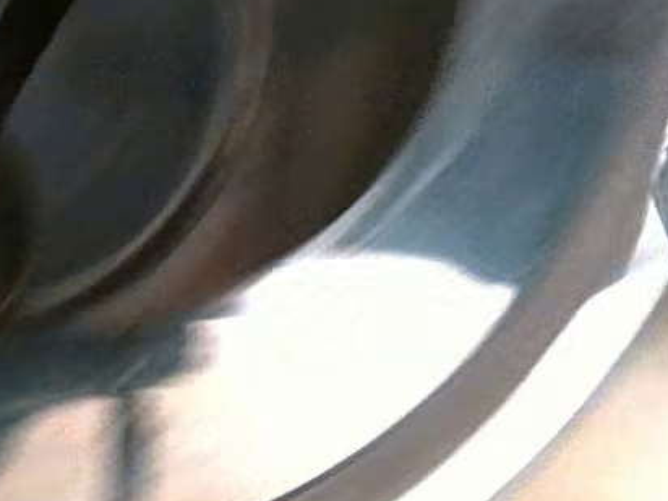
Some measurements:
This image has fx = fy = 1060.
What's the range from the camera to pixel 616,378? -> 20.5 centimeters.
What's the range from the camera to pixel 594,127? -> 20.0 centimeters.
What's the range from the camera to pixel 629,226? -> 20.3 centimeters.
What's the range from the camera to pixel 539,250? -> 19.8 centimeters.
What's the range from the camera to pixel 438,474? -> 19.2 centimeters.
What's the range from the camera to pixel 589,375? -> 20.3 centimeters.
